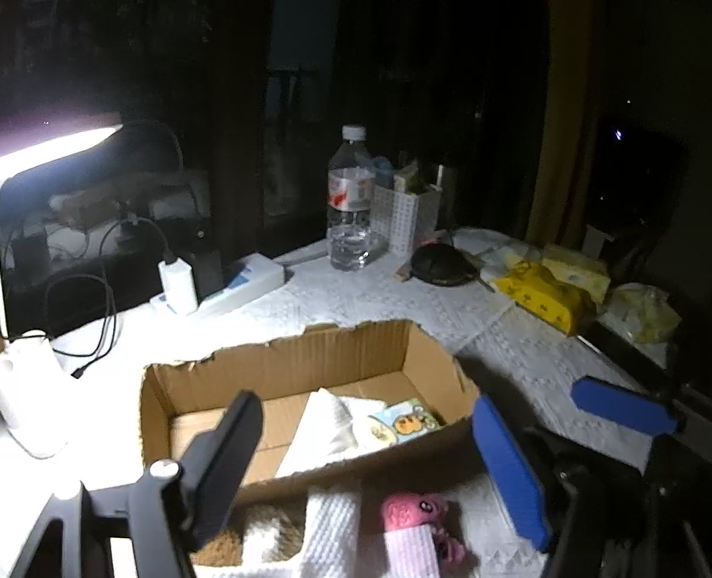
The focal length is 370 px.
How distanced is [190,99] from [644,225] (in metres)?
1.792

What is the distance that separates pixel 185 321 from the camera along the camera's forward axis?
40.8 cm

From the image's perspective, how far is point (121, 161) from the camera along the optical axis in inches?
13.10

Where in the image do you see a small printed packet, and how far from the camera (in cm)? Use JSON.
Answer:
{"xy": [406, 421], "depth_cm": 29.1}

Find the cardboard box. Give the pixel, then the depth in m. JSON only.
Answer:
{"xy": [309, 350], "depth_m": 0.330}

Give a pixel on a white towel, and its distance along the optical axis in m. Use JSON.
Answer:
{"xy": [332, 564], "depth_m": 0.164}

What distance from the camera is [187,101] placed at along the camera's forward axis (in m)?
0.440

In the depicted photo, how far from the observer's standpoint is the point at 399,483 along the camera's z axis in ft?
0.891

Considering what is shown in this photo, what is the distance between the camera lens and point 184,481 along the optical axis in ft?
0.226

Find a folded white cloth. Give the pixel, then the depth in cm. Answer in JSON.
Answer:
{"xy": [326, 427], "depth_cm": 28.6}

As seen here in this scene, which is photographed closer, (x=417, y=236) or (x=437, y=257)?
(x=437, y=257)

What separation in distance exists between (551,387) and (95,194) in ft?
1.900

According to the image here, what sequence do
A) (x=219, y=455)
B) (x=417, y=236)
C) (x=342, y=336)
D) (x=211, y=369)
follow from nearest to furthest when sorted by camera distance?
(x=219, y=455) → (x=211, y=369) → (x=342, y=336) → (x=417, y=236)

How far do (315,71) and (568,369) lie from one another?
0.612 m

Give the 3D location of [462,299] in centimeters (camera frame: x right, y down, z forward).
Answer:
(15.9, 1.6, 52.8)

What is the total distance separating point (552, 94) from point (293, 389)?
2.953ft

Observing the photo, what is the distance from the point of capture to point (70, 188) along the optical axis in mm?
300

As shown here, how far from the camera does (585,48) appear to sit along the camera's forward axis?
2.078 feet

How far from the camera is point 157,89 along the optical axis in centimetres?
40.0

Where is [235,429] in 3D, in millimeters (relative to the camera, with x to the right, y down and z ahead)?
(-34, 39, 92)

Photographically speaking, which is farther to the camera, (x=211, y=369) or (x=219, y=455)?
(x=211, y=369)
